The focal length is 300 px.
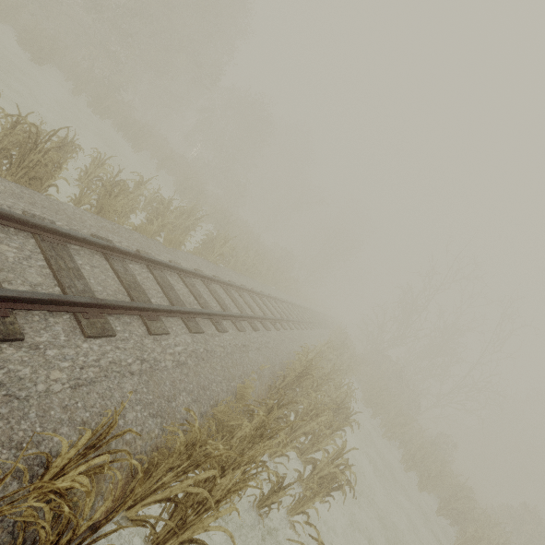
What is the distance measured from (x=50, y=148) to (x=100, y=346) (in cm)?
457

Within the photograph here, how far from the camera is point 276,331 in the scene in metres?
11.7

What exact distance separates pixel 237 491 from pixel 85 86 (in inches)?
871

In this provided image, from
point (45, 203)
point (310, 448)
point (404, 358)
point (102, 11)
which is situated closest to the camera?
point (45, 203)

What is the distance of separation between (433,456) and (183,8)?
103ft

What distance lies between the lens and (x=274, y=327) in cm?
1189

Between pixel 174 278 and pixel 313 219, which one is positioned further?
pixel 313 219

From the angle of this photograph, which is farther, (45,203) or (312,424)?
(312,424)

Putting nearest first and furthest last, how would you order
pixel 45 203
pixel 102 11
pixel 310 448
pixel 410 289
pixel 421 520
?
pixel 45 203 → pixel 310 448 → pixel 421 520 → pixel 102 11 → pixel 410 289

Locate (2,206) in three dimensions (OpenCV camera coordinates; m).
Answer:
(-4.04, -0.99, 4.37)

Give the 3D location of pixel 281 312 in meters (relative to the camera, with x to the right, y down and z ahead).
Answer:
(0.48, 2.07, 15.50)

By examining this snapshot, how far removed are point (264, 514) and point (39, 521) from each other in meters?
4.22

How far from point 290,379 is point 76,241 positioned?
6254 mm

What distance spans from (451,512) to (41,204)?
19.8m

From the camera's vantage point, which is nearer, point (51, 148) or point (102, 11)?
point (51, 148)

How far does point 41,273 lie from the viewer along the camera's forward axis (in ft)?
13.2

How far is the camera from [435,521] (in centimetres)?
1313

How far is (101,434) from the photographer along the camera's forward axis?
8.03ft

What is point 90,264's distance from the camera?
510 cm

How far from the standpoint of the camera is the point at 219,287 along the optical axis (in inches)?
393
